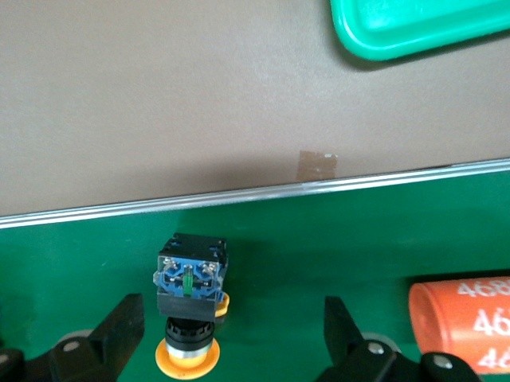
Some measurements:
sideways offset the green tray near <379, 29> vs gripper
a: 0.10m to the right
b: 0.10m to the left
Answer: a
sideways offset the orange cylinder vs gripper
a: 0.11m to the left
b: 0.11m to the right
Answer: b
What vertical offset, in the gripper frame, lies between the green tray near <379, 29> and the gripper's approach axis?
a: 0.17m down
b: 0.17m up
Answer: b
Measured only along the gripper's pointing direction, how far away from the fingertips is the green tray near <379, 29>?
a: 0.13m
b: 0.07m
c: 0.27m
Answer: b
